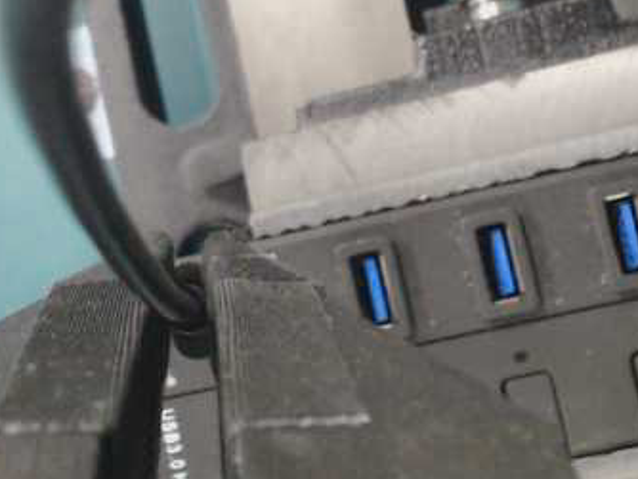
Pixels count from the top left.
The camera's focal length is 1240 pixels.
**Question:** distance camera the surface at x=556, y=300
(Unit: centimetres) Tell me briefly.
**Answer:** The surface at x=556, y=300 lies at roughly 20.5 cm from the camera.

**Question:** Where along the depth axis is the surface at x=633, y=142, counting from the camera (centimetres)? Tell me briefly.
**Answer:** The range from the camera to the surface at x=633, y=142 is 20.7 cm.

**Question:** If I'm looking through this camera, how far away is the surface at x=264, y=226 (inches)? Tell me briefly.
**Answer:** The camera sees the surface at x=264, y=226 at a depth of 8.3 in.

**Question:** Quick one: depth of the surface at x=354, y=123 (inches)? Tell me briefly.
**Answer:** Along the camera's viewing axis, the surface at x=354, y=123 is 8.3 in out.

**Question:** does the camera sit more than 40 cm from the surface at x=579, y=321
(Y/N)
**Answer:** N

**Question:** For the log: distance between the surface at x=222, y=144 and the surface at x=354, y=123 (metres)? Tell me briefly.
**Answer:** The real-world distance between the surface at x=222, y=144 and the surface at x=354, y=123 is approximately 0.050 m.

